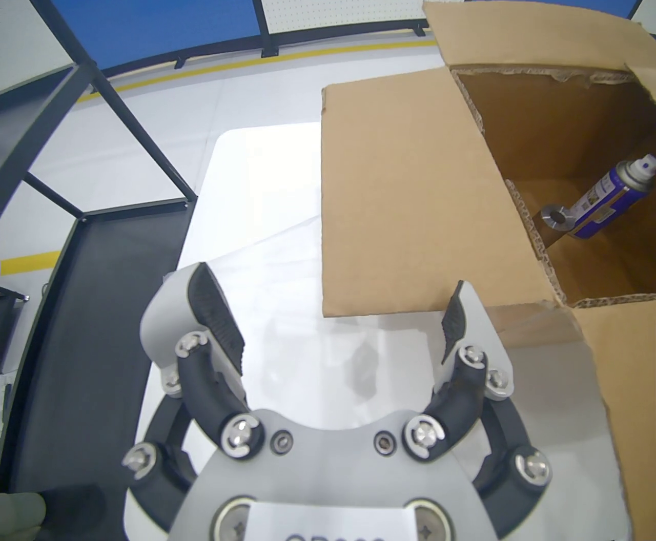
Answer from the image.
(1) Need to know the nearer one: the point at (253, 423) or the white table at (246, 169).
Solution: point at (253, 423)
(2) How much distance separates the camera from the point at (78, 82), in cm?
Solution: 33.0
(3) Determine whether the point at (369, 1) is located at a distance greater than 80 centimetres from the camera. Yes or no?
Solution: Yes.
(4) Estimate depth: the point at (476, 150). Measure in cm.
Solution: 16.9
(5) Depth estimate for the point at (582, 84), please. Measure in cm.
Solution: 21.7
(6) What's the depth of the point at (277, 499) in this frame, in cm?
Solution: 5.0
